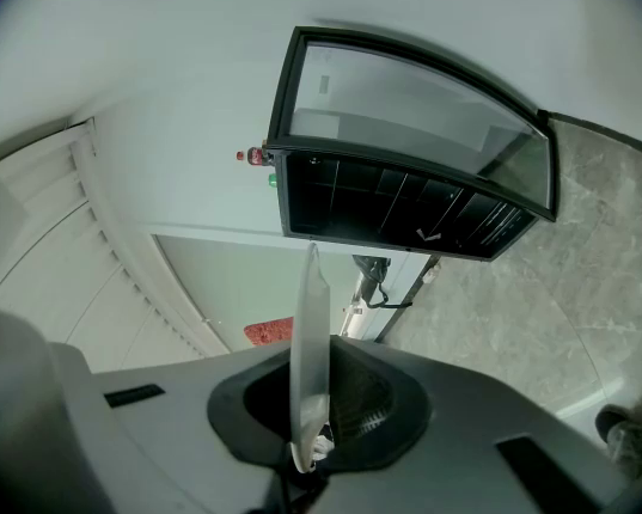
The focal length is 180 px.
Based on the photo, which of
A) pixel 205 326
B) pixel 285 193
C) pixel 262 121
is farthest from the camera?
pixel 205 326

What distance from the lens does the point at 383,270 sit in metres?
1.316

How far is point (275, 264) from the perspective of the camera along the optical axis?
1.570m

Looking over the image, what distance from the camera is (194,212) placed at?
1.080 m

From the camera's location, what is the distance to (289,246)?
4.057 feet

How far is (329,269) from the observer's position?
61.29 inches

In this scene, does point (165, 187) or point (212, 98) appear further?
point (165, 187)

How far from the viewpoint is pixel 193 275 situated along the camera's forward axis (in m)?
1.849

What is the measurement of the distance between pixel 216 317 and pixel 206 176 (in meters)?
2.338

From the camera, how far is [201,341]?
9.236ft

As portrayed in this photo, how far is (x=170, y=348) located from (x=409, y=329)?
3.325m

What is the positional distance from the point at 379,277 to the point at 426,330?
1.955 ft

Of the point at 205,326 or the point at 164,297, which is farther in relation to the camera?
the point at 205,326

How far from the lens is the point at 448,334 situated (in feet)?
3.386

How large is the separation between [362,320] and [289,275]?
3.033 feet

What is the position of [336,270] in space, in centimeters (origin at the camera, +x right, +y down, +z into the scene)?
(13.5, 12.0, 156.3)

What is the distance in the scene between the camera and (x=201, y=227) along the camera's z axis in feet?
3.853

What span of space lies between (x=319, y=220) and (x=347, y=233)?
4.98 inches

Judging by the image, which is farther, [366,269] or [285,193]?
[366,269]

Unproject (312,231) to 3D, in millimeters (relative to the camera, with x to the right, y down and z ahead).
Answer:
(-34, -102, 712)

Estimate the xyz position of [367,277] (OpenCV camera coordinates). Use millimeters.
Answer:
(364, 166, 1382)

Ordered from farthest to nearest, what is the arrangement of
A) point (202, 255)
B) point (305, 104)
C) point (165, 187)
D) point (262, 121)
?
point (202, 255) > point (165, 187) > point (262, 121) > point (305, 104)

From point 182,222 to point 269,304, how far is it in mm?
1263
